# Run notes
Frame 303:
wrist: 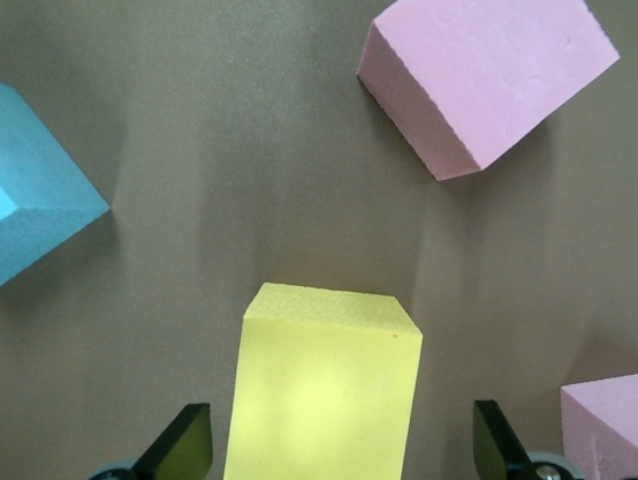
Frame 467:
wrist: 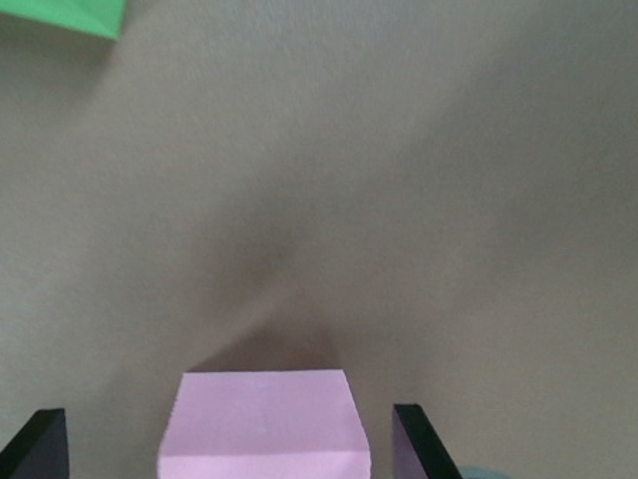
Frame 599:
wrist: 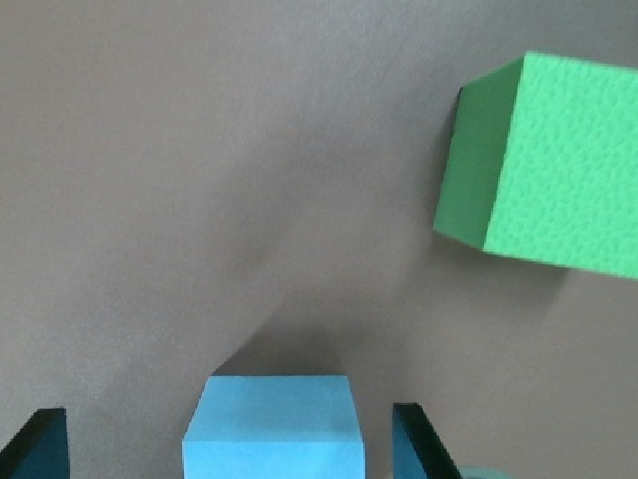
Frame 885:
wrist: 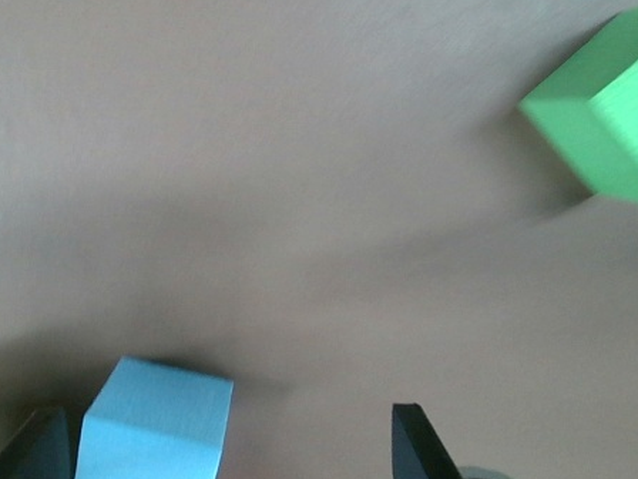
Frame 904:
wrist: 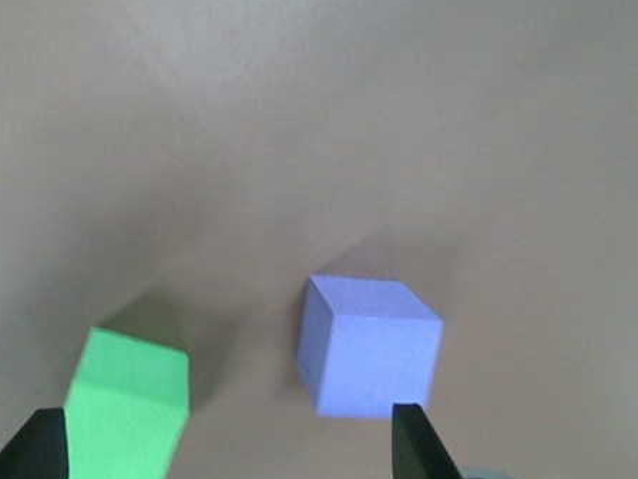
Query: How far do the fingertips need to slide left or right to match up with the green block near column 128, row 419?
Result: 5.8 centimeters to the left
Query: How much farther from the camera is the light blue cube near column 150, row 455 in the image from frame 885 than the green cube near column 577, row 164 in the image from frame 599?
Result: 5.7 centimeters
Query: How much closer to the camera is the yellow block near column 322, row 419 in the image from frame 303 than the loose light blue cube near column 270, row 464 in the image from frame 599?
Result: 3.4 centimeters
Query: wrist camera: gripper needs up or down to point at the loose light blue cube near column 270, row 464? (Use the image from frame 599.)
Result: Down
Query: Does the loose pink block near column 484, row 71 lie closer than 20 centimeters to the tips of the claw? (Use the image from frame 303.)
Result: Yep
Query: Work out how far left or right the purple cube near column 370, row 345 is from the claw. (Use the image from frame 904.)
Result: 6.6 centimeters to the right
